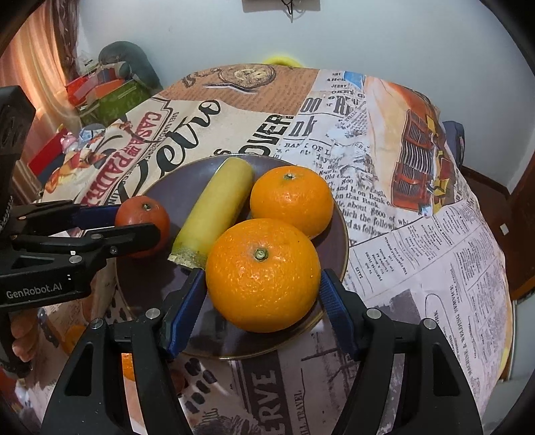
<question>Looking at a see-through print of this image from the printed side, is the orange at (262, 265) to the left or right of the red tomato at (138, 209)?</question>
<answer>Right</answer>
<question>To stop the orange at (262, 265) from being pushed sideways into the red tomato at (138, 209), which side of the orange at (262, 265) should a stopper go on, right or left, as the camera sees it?</question>
<answer>Left</answer>
